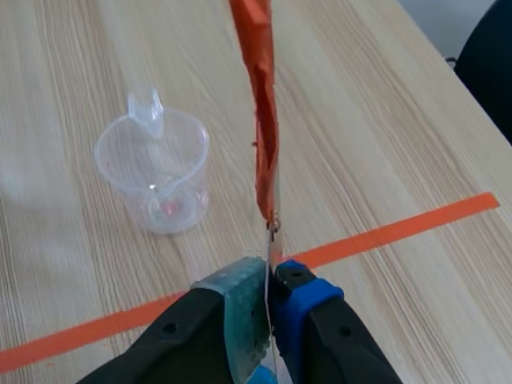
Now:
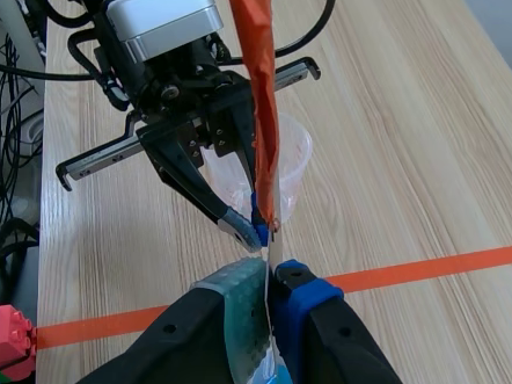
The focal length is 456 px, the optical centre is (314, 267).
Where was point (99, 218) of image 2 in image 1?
[8, 243]
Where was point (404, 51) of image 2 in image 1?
[311, 24]
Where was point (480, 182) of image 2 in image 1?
[397, 150]
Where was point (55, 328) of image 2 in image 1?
out of view
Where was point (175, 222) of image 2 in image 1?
[88, 236]
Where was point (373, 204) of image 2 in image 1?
[290, 188]
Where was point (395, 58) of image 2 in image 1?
[302, 33]
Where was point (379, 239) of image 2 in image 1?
[299, 223]
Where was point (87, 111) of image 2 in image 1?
out of view
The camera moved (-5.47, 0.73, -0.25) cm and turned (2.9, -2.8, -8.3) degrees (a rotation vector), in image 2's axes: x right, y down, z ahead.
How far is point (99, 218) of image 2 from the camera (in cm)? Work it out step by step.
In image 1: (8, 243)
Lens distortion: too large to triangulate
Depth ~ 45.3 cm
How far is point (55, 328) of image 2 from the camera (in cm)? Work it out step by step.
In image 1: out of view, so can't triangulate
Depth ~ 39.5 cm
